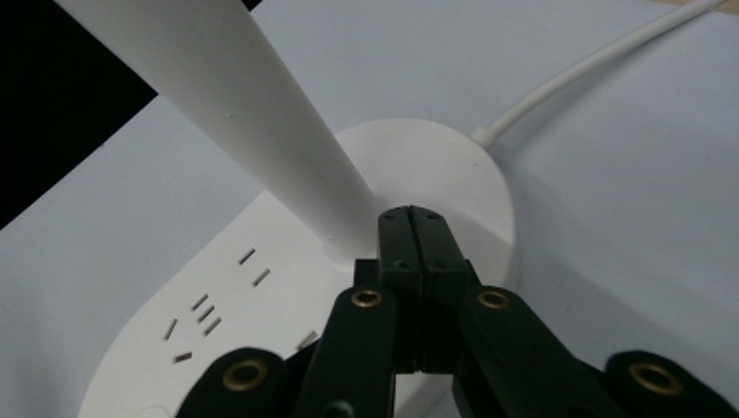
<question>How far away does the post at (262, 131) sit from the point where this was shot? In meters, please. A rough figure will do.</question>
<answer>0.08</answer>
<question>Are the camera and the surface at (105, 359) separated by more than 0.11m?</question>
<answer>Yes</answer>
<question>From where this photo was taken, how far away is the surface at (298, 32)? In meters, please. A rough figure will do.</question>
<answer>0.28</answer>
